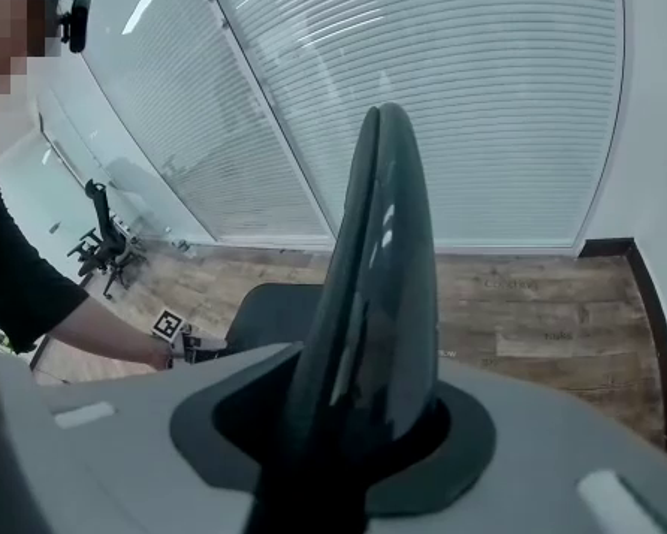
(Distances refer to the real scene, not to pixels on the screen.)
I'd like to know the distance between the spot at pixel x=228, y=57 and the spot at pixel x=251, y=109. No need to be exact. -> 21 cm
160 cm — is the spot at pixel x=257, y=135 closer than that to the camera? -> yes
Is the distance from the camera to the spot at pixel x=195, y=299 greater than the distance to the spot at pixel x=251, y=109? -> yes
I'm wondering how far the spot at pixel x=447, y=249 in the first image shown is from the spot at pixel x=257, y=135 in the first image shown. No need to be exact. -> 97 cm
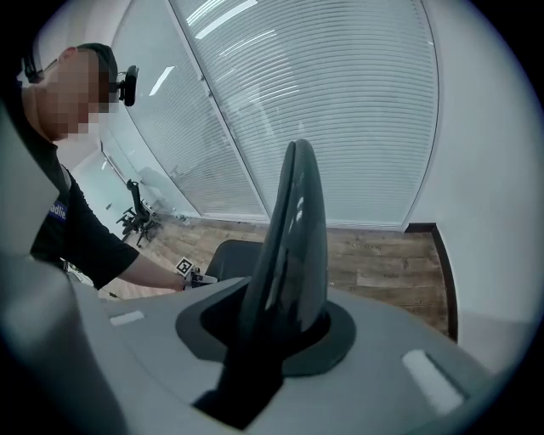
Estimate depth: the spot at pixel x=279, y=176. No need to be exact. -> 84 cm
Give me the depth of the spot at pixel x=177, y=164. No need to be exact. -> 108 cm
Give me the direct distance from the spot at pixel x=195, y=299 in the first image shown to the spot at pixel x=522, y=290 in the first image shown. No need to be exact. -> 185 cm
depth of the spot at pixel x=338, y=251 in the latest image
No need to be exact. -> 87 cm
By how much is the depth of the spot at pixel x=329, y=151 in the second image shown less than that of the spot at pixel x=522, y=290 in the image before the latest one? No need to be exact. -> 16 cm
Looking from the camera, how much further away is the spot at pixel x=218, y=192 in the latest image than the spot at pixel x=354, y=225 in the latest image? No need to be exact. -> 27 cm
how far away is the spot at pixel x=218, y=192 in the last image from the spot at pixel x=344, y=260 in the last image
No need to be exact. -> 125 cm
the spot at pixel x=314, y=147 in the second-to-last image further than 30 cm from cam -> yes
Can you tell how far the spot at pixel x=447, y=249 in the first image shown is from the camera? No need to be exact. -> 98 cm
